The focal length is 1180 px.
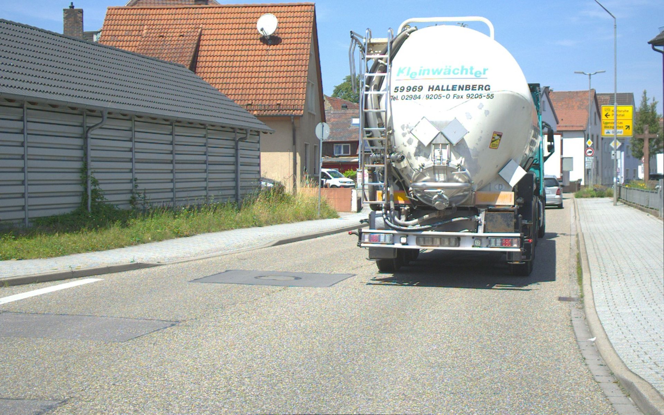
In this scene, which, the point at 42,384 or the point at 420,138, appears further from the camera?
the point at 420,138

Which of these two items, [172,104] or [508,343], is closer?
[508,343]

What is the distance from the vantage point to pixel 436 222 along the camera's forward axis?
16732 millimetres

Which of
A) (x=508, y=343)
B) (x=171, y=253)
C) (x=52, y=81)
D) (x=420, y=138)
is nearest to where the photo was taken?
(x=508, y=343)

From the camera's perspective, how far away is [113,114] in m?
25.9

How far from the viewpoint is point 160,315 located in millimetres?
13157

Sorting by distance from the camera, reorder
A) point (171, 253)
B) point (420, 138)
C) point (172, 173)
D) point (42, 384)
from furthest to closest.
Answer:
1. point (172, 173)
2. point (171, 253)
3. point (420, 138)
4. point (42, 384)

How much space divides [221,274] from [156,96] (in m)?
13.0

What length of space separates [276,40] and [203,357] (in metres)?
42.2

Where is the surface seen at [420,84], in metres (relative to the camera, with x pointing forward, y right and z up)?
(16.51, 1.26, 1.65)

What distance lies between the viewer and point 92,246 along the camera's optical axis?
2277 centimetres

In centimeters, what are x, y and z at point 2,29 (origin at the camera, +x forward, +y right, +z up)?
(2691, -743, 392)

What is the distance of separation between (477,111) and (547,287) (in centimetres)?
309

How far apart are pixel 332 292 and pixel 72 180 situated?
10223 millimetres

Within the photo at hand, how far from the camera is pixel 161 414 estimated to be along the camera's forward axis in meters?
7.86

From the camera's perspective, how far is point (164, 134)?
30004mm

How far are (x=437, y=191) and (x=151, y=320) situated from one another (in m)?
4.85

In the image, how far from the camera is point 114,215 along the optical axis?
26194mm

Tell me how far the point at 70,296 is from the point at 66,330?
11.0 feet

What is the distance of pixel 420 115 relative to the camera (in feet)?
54.1

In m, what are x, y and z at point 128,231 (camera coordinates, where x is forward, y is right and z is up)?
(25.25, -4.28, -0.59)

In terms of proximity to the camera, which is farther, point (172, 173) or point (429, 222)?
point (172, 173)

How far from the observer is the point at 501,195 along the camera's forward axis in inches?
669
